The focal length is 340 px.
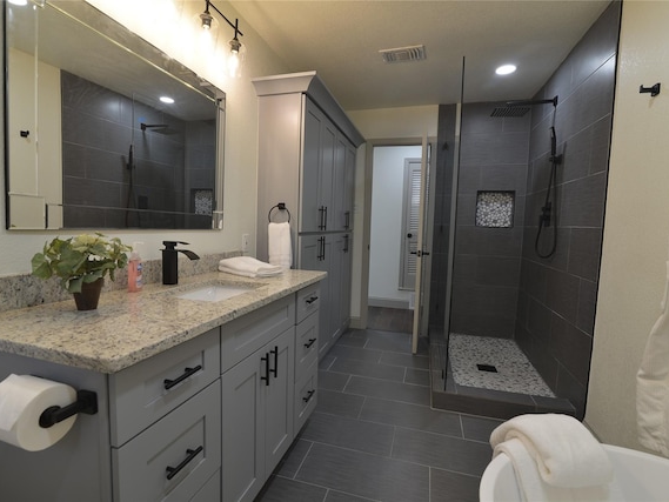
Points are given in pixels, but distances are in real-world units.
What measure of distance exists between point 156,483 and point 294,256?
1.67m

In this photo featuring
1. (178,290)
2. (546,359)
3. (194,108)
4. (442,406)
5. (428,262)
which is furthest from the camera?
(428,262)

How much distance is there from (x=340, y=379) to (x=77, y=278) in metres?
2.17

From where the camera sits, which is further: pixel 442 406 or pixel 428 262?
pixel 428 262

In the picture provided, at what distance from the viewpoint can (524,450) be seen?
976 millimetres

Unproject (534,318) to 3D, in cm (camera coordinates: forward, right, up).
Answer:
(314, 181, -61)

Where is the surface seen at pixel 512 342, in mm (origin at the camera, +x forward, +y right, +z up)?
(3668, 1887, -978)

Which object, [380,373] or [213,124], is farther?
[380,373]

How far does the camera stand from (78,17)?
47.8 inches

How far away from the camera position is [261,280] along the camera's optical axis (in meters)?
1.80

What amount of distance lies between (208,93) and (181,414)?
66.5 inches

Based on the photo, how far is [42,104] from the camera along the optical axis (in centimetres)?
110

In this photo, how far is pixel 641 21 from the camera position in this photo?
5.78ft

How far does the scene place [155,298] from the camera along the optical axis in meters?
1.33

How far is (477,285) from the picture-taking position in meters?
3.82

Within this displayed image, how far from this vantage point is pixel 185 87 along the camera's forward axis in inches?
69.1

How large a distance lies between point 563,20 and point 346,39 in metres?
1.40

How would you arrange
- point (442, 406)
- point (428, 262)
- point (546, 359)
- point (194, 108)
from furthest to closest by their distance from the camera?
point (428, 262) → point (546, 359) → point (442, 406) → point (194, 108)

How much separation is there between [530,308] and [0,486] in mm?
3623

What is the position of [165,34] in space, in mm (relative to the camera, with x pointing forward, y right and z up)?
(1618, -821, 1046)

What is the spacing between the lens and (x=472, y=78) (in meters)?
3.06

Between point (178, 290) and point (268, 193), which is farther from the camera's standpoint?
point (268, 193)

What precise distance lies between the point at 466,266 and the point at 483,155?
122 centimetres
